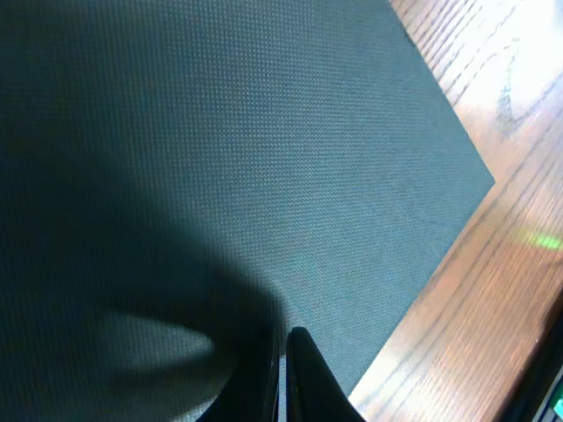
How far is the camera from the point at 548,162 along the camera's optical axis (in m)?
0.286

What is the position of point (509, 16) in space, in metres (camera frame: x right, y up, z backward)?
(0.148, 0.126, -0.246)

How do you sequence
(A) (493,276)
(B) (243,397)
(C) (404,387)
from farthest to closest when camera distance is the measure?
(A) (493,276) > (C) (404,387) > (B) (243,397)

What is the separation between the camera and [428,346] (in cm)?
25.1

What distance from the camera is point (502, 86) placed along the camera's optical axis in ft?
0.825

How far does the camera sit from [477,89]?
0.790 ft

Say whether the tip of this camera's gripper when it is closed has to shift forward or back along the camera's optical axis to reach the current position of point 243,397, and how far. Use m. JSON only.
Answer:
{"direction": "back", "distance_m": 0.035}

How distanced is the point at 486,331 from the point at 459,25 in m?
0.210

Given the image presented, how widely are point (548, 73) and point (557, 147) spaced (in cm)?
5.6

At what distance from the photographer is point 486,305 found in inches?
10.77

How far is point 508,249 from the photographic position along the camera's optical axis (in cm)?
27.7

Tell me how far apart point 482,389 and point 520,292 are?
0.079 m

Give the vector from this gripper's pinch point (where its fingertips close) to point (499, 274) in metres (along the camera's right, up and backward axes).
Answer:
(0.160, -0.013, -0.181)

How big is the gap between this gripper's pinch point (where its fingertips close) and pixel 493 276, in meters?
0.235

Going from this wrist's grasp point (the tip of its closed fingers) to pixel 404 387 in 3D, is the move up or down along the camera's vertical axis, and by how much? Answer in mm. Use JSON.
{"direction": "down", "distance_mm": 81}

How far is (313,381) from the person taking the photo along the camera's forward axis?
6.5 centimetres

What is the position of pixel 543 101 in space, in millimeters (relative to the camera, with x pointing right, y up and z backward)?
(189, 79, -273)

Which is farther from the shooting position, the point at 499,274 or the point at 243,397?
the point at 499,274

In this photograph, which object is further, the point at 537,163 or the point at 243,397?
the point at 537,163

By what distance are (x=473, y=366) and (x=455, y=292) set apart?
6.6 centimetres

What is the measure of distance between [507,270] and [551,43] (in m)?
0.165

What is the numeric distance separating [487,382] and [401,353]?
10.1 cm

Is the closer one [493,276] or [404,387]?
[404,387]

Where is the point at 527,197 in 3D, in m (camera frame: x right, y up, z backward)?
(0.181, 0.010, -0.280)

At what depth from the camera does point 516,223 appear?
0.911 ft

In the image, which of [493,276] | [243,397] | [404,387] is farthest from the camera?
[493,276]

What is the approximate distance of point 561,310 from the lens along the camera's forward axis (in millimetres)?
322
